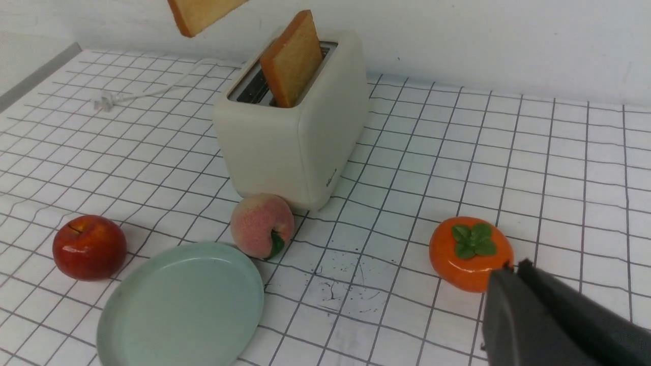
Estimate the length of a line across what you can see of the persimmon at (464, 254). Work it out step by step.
True size ≈ 8.0 cm
Edges: (441, 276), (496, 227)
Size in pixels = √((496 − 441)² + (276 − 227)²) = 74 px
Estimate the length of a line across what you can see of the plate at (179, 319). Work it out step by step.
True size ≈ 18.6 cm
Edges: (106, 304), (262, 304)
Size in pixels = 262 − 106 = 156 px
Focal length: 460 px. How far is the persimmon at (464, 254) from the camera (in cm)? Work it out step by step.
Depth = focal length × true size ÷ size in pixels = 460 × 8.0 ÷ 74 = 49.7 cm
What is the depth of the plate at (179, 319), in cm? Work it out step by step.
Depth = focal length × true size ÷ size in pixels = 460 × 18.6 ÷ 156 = 54.8 cm
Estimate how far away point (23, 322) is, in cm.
55.7
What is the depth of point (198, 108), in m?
0.824
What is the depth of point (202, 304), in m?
0.540
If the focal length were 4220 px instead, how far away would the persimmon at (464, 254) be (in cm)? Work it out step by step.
Depth = focal length × true size ÷ size in pixels = 4220 × 8.0 ÷ 74 = 456.2 cm
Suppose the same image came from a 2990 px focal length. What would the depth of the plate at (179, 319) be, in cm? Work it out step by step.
Depth = focal length × true size ÷ size in pixels = 2990 × 18.6 ÷ 156 = 356.5 cm
